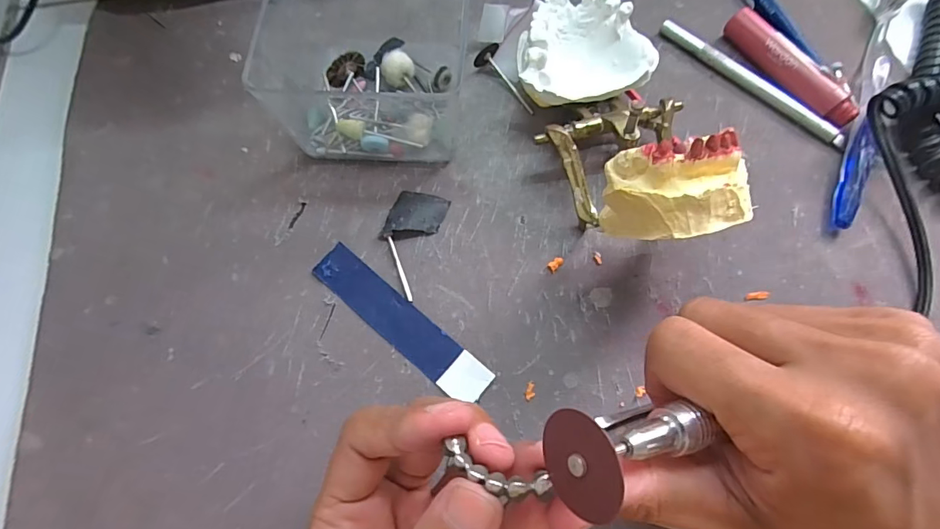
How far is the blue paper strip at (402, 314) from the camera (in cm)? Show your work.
Edge pixels: (323, 258), (482, 394)
True size across the line of sight ≈ 10.1 cm
Apparent size = √((482 - 323)² + (394 - 258)²) = 209 px
Focal length ≈ 470 px
Depth = focal length · true size / apparent size = 470 · 10.1 / 209 = 22.7 cm
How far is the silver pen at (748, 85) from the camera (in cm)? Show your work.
Edge pixels: (662, 25), (844, 144)
True size across the line of sight ≈ 12.4 cm
Apparent size = √((844 - 662)² + (144 - 25)²) = 217 px
Depth = focal length · true size / apparent size = 470 · 12.4 / 217 = 26.9 cm
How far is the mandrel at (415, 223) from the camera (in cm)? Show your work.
Edge pixels: (445, 198), (406, 298)
True size across the line of sight ≈ 5.5 cm
Apparent size = √((445 - 406)² + (298 - 198)²) = 107 px
Depth = focal length · true size / apparent size = 470 · 5.5 / 107 = 24.2 cm
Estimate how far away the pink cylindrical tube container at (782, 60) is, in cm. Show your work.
Edge pixels: (730, 18), (852, 120)
True size across the line of sight ≈ 9.0 cm
Apparent size = √((852 - 730)² + (120 - 18)²) = 159 px
Depth = focal length · true size / apparent size = 470 · 9.0 / 159 = 26.6 cm
